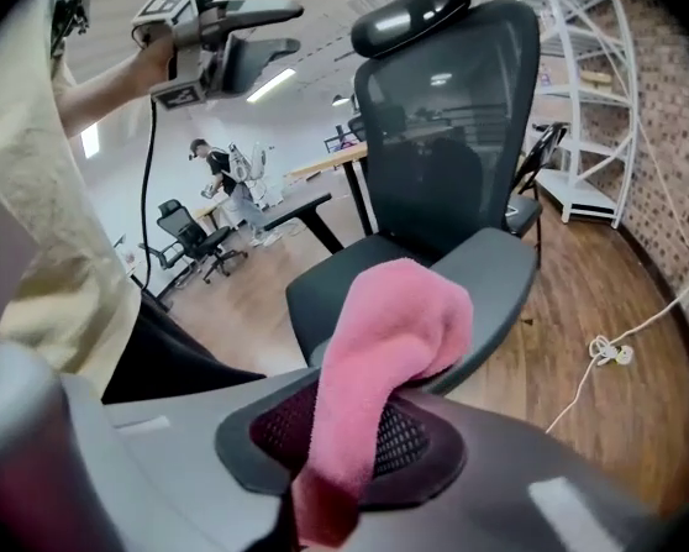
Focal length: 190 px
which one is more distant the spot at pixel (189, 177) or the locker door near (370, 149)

Locker door not visible.

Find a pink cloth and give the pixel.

(387, 341)

